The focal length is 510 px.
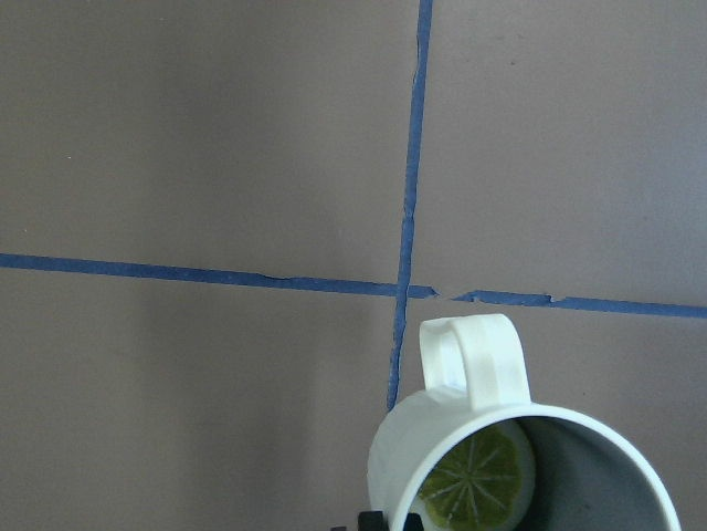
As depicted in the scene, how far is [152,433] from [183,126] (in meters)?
0.232

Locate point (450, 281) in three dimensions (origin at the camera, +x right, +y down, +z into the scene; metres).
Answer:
(0.076, 0.010, 0.409)

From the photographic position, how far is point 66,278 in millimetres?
376

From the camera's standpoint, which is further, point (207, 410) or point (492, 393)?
point (207, 410)

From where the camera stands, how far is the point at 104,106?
14.61 inches

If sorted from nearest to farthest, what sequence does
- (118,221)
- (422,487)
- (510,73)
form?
(422,487) → (118,221) → (510,73)

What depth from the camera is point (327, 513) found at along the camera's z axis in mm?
410

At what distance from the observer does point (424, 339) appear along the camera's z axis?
0.230 meters

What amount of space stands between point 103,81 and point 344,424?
0.313 m

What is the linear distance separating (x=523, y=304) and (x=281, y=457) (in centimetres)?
22.8

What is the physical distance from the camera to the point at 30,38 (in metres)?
0.362

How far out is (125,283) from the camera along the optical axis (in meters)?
0.381

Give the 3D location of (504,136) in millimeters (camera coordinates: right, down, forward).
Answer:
(119, -104, 406)

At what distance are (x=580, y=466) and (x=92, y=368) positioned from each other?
0.336m

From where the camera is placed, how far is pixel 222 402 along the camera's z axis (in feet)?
1.297

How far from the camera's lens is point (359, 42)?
15.28 inches

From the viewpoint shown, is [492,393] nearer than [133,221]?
Yes

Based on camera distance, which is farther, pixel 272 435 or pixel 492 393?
pixel 272 435

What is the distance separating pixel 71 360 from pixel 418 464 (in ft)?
1.015

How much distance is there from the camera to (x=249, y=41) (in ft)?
1.244

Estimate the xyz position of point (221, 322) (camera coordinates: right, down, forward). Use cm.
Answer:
(-10.1, 4.1, 39.1)

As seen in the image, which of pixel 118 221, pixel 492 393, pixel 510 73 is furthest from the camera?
pixel 510 73

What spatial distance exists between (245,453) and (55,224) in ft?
0.728
